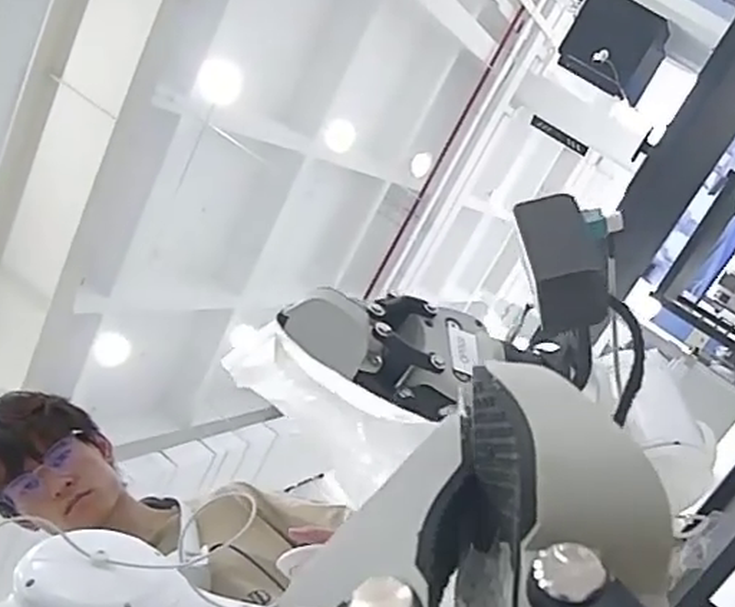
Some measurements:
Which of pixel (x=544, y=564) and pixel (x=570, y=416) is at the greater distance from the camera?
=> Pixel (x=570, y=416) sits farther back.
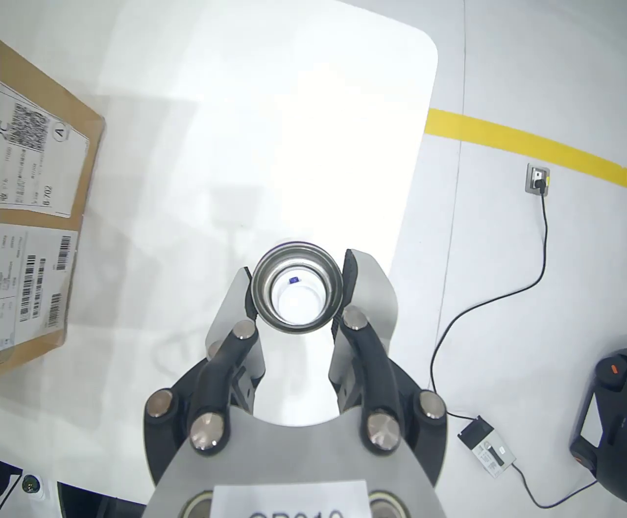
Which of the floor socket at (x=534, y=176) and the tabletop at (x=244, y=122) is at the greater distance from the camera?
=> The floor socket sits farther back.
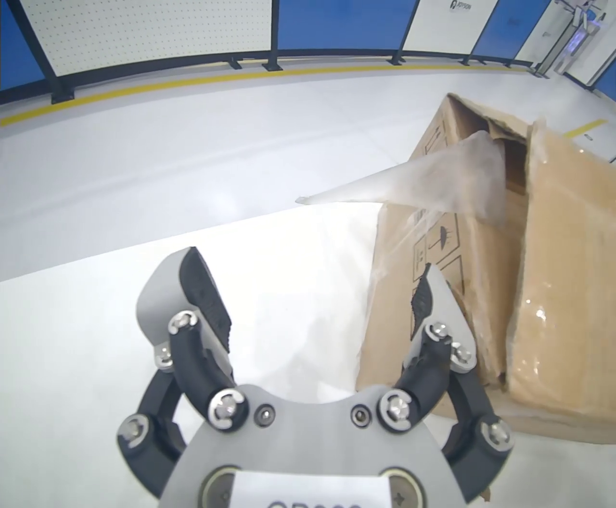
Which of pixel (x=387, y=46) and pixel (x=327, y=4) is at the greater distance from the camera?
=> Pixel (x=387, y=46) sits farther back.
